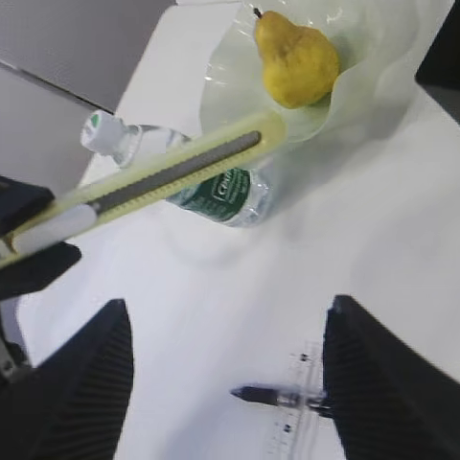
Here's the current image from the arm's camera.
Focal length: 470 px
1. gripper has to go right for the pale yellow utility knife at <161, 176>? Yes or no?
No.
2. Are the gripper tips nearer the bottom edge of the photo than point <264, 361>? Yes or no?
No.
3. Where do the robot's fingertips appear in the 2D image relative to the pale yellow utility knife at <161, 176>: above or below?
Below.
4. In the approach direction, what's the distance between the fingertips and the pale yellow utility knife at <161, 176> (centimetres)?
6.5
